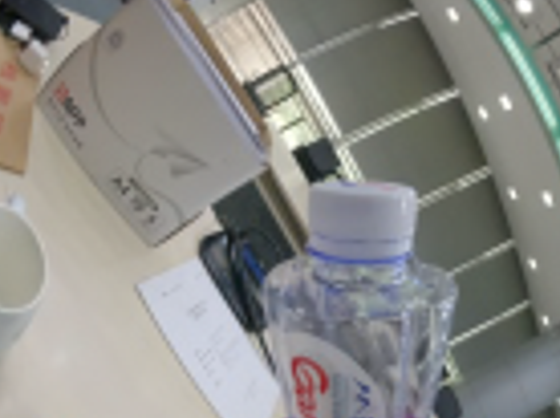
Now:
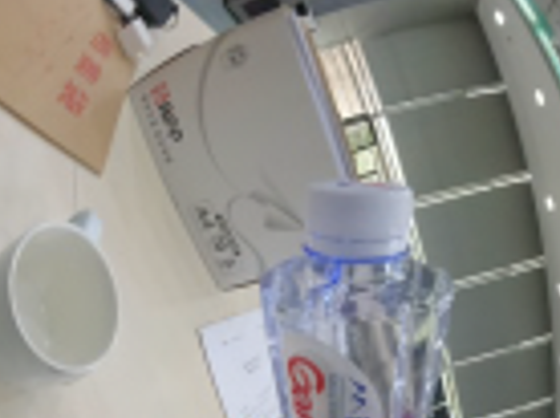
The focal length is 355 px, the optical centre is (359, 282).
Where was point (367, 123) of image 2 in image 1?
[285, 74]
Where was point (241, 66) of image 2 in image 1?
[121, 47]
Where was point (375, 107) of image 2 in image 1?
[290, 57]
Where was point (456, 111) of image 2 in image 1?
[372, 43]
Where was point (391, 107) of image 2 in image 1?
[306, 53]
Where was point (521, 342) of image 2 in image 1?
[485, 253]
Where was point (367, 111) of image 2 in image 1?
[282, 63]
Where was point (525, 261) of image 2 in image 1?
[471, 173]
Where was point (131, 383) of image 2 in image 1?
[81, 343]
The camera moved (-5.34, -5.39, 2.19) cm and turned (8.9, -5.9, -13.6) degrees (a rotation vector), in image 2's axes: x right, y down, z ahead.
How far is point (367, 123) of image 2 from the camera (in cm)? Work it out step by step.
In image 1: (285, 74)
Lens distortion: too large to triangulate
Estimated depth ≈ 465.8 cm
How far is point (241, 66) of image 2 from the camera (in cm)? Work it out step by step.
In image 1: (121, 47)
Lens distortion: too large to triangulate
Estimated depth ≈ 31.8 cm
